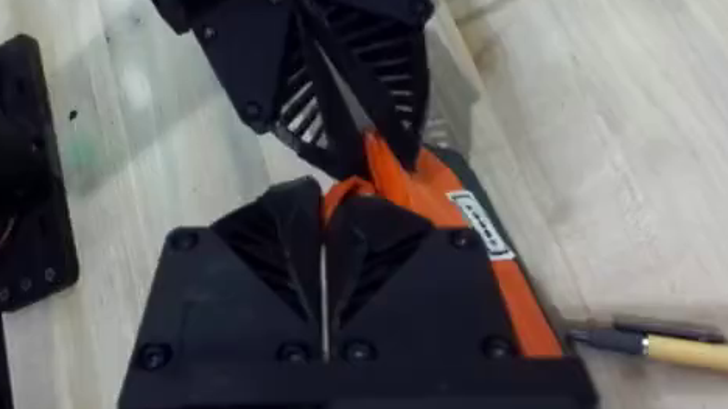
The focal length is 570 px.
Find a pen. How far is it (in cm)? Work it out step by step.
Pixel: (683, 346)
Opposite edges: (687, 366), (694, 328)
Size in pixels = √((694 − 687)² + (366 − 328)²) = 39 px
Actual size ≈ 1.8 cm
Distance = focal length × actual size ÷ size in pixels = 570 × 1.8 ÷ 39 = 26.3 cm
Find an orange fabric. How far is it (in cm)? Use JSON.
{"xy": [417, 190], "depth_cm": 23.1}
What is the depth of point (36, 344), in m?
0.382
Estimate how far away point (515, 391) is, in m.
0.098
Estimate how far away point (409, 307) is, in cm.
12.1
